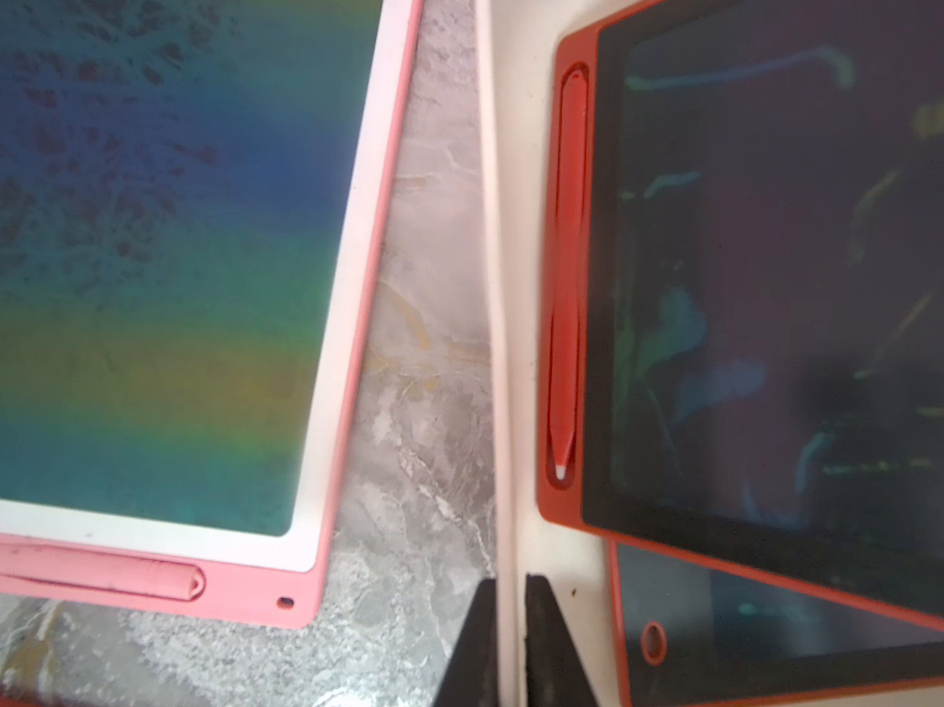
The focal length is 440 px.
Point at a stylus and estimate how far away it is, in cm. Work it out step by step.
Pixel: (573, 105)
Edge pixels: (561, 480), (574, 71)
Apparent size = sqrt((574 - 561)^2 + (480 - 71)^2) = 409 px
True size: about 11.0 cm
Depth = focal length * true size / apparent size = 440 * 11.0 / 409 = 11.8 cm
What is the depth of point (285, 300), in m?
0.14
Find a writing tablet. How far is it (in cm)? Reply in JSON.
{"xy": [842, 392], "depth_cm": 8.3}
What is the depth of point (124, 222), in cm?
13.2
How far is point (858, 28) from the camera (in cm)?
8.7
